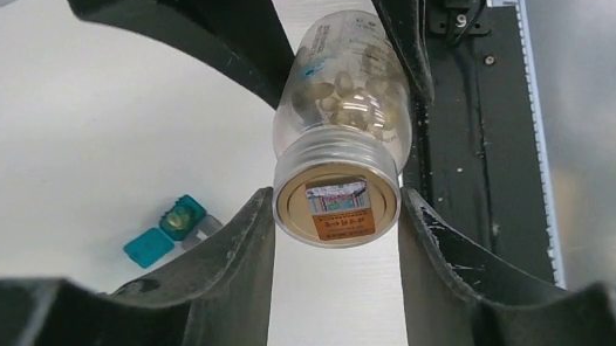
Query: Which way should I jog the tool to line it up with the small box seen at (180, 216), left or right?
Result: left
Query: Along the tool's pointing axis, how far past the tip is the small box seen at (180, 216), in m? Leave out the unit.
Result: 0.141
